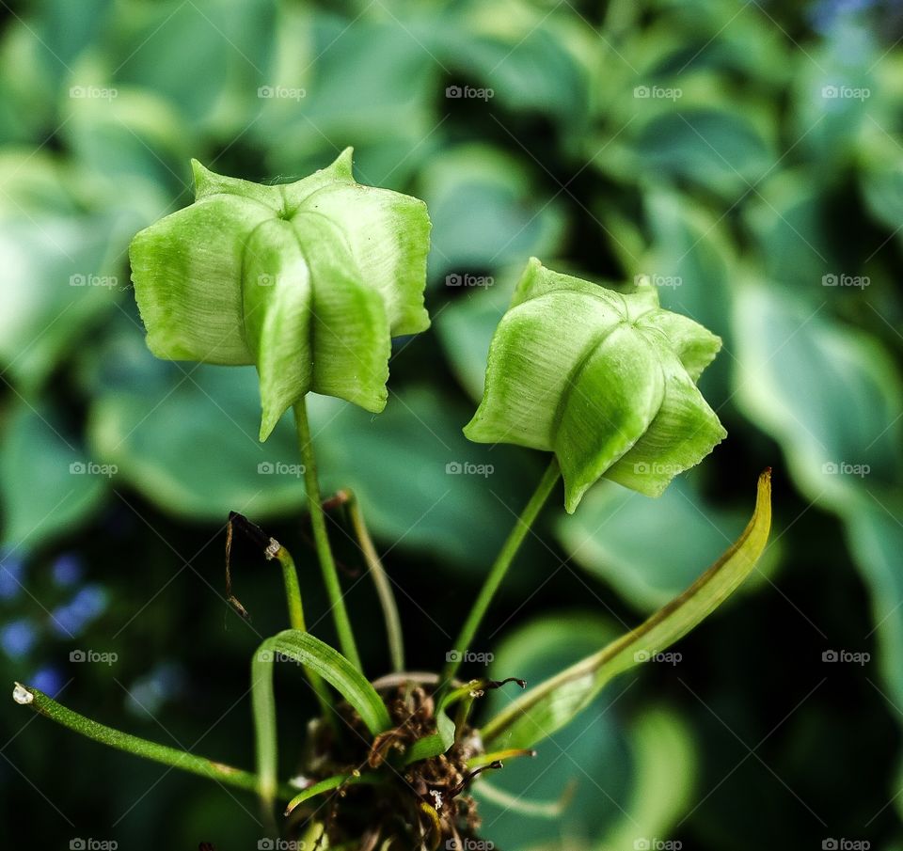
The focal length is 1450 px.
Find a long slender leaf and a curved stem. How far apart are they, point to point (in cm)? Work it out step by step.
Long slender leaf: at (635, 642), depth ~ 13.5 cm
Curved stem: at (140, 745), depth ~ 12.1 cm
Difference in the image plane ~ 4.4 cm
Depth difference = 13.5 - 12.1 = 1.4 cm
Straight-line distance = sqrt(difference in the image plane**2 + depth difference**2) = sqrt(4.4**2 + 1.4**2) = 4.6 cm
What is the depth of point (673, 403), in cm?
12.0
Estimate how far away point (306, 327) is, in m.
0.12
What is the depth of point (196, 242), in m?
0.12
